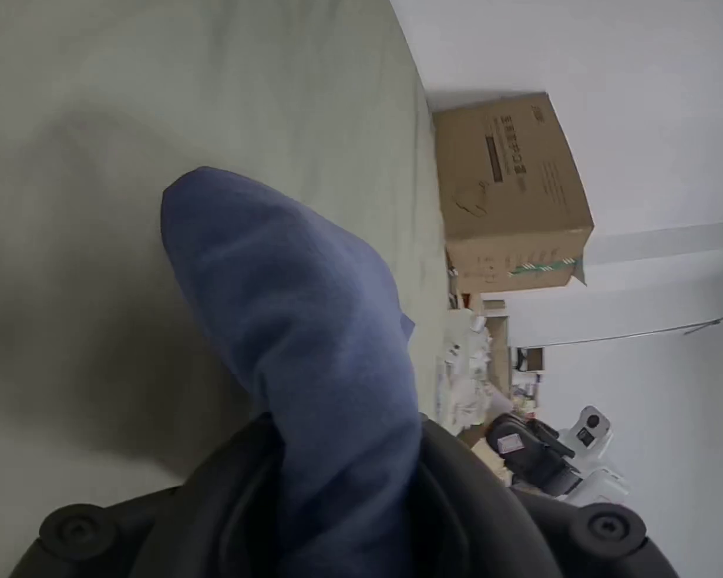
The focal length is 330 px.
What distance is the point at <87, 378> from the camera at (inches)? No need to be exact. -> That's 4 in.
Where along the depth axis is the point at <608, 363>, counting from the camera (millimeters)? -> It's about 2646 mm away.
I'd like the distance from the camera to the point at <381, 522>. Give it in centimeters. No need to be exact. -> 7 cm.
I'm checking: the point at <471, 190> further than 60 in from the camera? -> no
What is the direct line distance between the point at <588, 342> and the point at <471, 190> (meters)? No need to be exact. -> It comes to 2.66 m.
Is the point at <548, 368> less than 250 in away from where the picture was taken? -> yes
